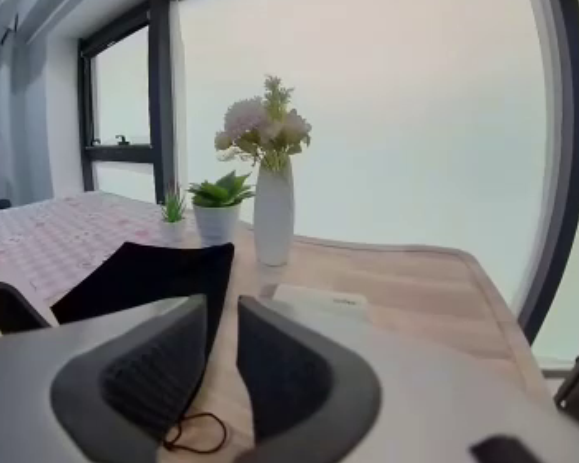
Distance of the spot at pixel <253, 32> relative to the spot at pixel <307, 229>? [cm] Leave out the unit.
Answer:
89.9
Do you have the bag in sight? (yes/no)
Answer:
Yes.
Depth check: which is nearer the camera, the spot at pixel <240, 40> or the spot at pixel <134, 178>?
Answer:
spot at pixel <240, 40>
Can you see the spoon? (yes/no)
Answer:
No.
